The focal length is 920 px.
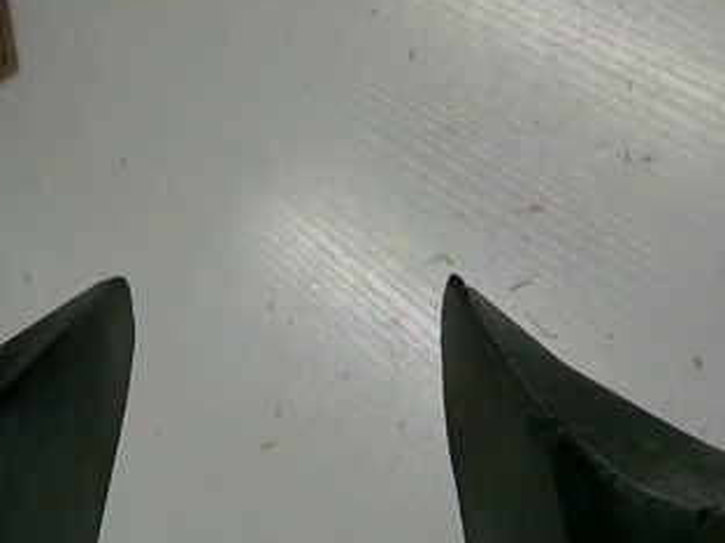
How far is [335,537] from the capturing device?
0.360m

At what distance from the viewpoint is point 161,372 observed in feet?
1.334

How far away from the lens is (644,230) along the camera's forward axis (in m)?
0.306

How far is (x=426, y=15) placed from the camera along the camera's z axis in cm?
34.8

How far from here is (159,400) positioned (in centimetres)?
40.7

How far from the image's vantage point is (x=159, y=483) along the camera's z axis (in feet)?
1.328

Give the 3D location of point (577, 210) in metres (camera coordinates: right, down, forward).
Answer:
(0.073, -0.021, 0.317)

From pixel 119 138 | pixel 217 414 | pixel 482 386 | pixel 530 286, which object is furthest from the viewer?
pixel 119 138

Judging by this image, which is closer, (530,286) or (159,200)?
(530,286)

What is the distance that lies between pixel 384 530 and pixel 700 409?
0.124m

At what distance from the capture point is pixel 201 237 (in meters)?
0.398

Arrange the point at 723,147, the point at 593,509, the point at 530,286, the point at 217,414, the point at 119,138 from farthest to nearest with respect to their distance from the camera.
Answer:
the point at 119,138, the point at 217,414, the point at 530,286, the point at 723,147, the point at 593,509

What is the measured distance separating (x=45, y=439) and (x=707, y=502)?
69 millimetres

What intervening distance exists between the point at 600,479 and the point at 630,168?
0.250 metres

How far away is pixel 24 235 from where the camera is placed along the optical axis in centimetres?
45.6

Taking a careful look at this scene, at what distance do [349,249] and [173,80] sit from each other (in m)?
0.123

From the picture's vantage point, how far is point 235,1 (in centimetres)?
39.4

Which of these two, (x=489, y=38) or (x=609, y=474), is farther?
(x=489, y=38)

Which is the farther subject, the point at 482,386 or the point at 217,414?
the point at 217,414

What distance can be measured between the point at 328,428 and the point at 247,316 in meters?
0.058

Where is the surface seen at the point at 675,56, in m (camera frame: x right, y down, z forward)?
(0.103, -0.071, 0.302)

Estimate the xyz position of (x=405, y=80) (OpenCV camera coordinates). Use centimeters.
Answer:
(1.6, -7.4, 35.1)
